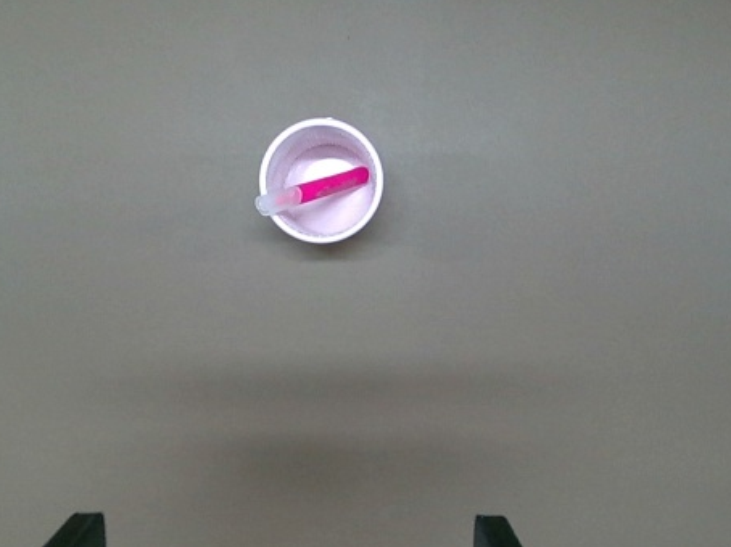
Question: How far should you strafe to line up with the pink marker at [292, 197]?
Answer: For the pink marker at [292, 197]: 0.8 inches left.

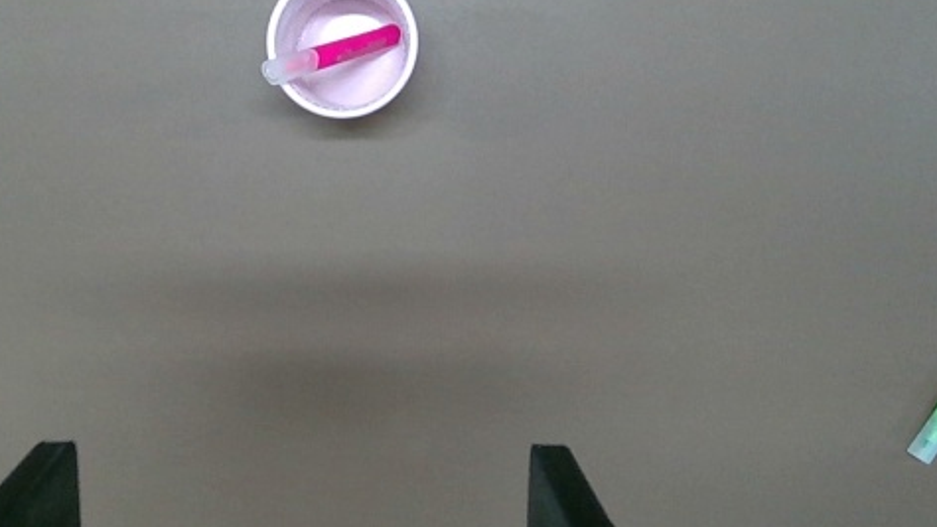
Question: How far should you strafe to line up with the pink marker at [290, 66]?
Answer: For the pink marker at [290, 66]: 1.1 inches left.

